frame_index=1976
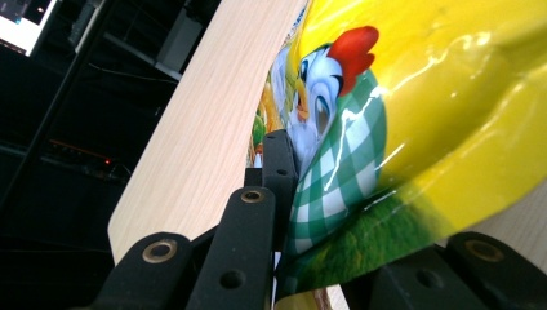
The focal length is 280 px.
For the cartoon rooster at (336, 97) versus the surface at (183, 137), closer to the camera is the cartoon rooster at (336, 97).
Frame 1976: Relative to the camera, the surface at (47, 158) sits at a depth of 1.572 m.
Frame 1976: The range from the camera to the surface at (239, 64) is 0.380 m.
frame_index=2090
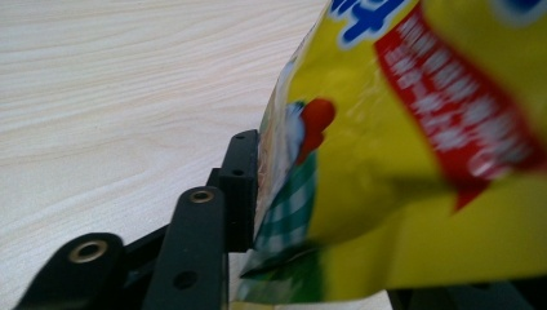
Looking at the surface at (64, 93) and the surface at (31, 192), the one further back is the surface at (64, 93).
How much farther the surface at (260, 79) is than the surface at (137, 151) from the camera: 0.060 m.
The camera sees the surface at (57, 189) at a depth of 0.151 m.
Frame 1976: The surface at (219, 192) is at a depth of 0.310 m.
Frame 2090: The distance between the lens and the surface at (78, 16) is 0.239 m.
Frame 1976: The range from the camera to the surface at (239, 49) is 0.395 m.
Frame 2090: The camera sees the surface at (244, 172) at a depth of 0.083 m.
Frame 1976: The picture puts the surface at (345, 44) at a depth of 0.065 m.
